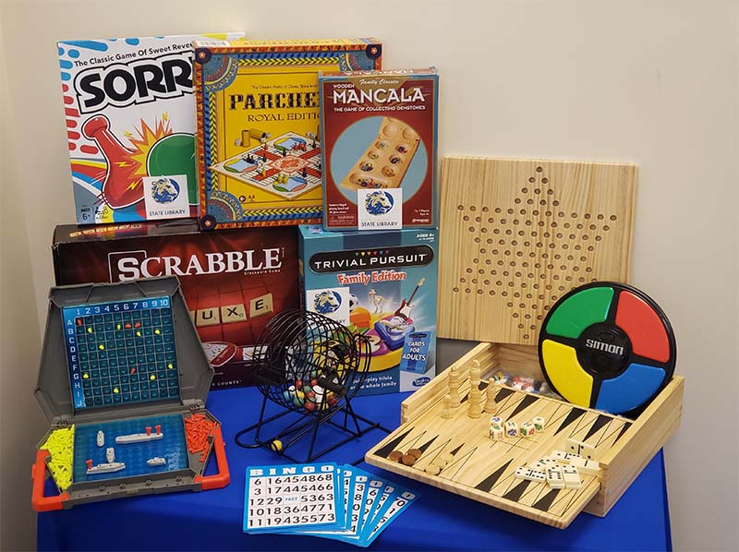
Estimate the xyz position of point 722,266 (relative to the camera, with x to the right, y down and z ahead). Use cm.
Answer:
(73, -2, 165)

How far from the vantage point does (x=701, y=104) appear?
1581 mm

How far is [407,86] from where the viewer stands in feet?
5.28

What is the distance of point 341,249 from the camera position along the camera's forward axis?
1661 millimetres

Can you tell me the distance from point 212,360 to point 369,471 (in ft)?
1.56

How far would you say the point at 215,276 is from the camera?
1697 millimetres

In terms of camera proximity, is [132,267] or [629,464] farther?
[132,267]

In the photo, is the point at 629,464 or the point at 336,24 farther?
the point at 336,24

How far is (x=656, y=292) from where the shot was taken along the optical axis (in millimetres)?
1707

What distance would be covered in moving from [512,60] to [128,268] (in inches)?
35.4

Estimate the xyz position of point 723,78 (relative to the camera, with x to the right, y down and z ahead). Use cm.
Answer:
(69, -39, 156)

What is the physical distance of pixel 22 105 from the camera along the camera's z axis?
5.70ft

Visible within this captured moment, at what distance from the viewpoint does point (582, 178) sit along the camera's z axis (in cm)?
165

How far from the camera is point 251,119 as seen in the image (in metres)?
1.63

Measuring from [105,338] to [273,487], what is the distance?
1.48 ft

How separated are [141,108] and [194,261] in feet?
1.09

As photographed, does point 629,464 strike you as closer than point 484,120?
Yes

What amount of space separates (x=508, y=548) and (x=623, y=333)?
51 cm

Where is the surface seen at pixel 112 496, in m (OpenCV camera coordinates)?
(-0.44, 0.38, 1.38)

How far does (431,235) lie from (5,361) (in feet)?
3.13

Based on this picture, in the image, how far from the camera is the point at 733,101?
5.13 ft
